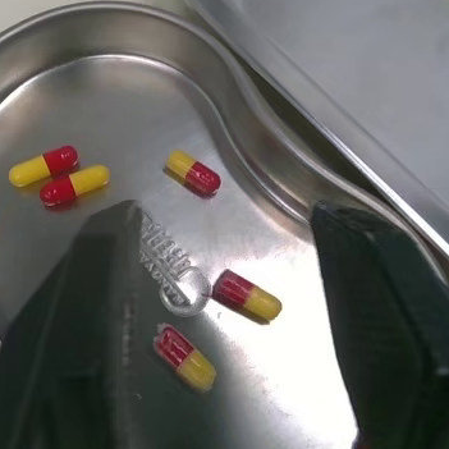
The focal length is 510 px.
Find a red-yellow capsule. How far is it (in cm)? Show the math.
Location: (232, 291)
Opposite edges: (216, 282), (277, 312)
Apparent span = √((277 − 216)² + (312 − 282)²) = 68 px
True span ≈ 2.0 cm
Distance = focal length × true span ÷ apparent span = 510 × 2.0 ÷ 68 = 15.0 cm
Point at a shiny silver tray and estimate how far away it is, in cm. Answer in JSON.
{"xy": [124, 82], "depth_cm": 18.2}
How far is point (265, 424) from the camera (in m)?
0.14
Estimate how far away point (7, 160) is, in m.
0.17
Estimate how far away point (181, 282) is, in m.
0.15
